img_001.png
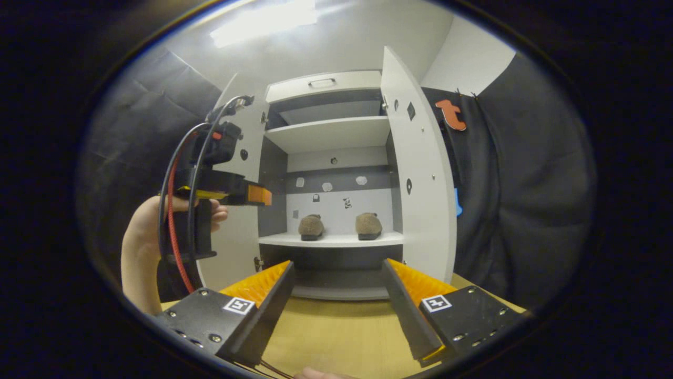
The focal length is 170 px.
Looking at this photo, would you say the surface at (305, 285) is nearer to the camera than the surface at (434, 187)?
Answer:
Nope
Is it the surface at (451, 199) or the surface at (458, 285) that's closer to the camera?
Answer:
The surface at (451, 199)
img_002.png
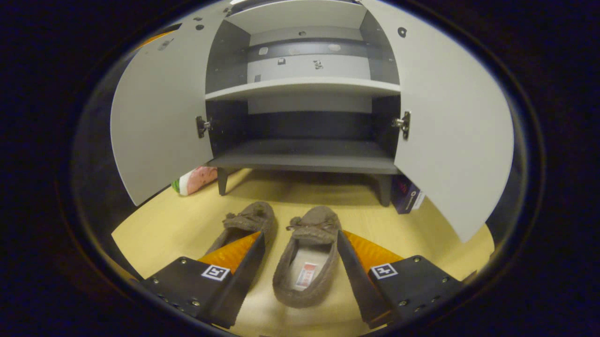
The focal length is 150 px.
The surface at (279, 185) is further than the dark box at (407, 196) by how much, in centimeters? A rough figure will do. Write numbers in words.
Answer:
Eighteen centimetres
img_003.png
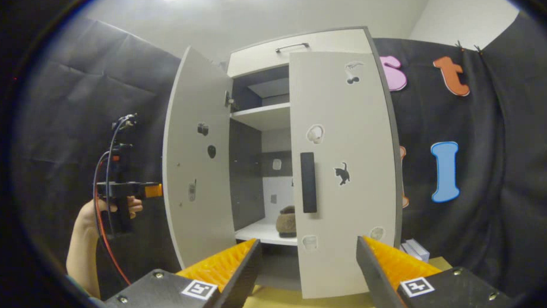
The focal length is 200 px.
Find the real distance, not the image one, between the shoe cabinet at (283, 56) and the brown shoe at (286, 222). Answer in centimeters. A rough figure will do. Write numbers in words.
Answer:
Sixty-one centimetres
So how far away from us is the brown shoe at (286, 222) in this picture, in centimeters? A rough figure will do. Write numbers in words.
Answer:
Fifty-three centimetres
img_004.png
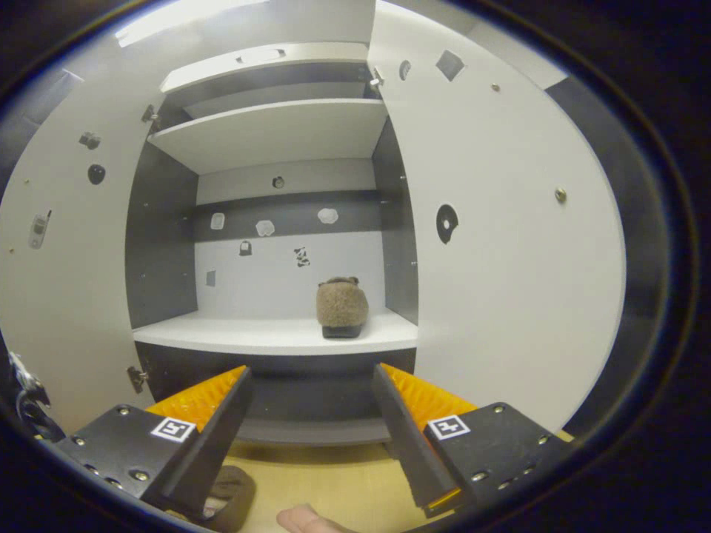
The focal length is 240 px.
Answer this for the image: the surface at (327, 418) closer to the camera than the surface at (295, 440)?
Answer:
Nope
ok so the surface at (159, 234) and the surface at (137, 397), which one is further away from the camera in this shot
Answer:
The surface at (159, 234)
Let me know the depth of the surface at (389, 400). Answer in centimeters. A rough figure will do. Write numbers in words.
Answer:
Eleven centimetres
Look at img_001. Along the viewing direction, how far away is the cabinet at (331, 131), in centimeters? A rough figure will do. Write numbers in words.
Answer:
Sixty-three centimetres
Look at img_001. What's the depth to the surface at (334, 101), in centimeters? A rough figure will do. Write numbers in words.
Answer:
Sixty-three centimetres
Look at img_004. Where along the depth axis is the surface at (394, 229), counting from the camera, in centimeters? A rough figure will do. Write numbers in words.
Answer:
Forty-seven centimetres
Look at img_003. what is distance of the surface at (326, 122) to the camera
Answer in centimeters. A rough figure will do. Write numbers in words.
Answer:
Forty-three centimetres
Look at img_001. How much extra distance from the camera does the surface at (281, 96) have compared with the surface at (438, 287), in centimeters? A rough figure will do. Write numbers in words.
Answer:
Fifty centimetres
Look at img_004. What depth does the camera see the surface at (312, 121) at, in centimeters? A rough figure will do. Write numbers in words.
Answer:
Thirty-nine centimetres
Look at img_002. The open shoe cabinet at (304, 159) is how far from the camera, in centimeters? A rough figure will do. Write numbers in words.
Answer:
Thirty-four centimetres
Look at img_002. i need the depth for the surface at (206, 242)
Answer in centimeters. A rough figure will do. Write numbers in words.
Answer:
Twenty-four centimetres
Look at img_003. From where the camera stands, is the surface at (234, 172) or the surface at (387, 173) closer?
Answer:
The surface at (387, 173)
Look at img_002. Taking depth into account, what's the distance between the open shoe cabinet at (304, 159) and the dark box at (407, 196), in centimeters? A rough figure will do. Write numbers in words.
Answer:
Twenty-six centimetres
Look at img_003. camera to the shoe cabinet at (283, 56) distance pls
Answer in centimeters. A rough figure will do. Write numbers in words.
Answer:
Fifty-eight centimetres
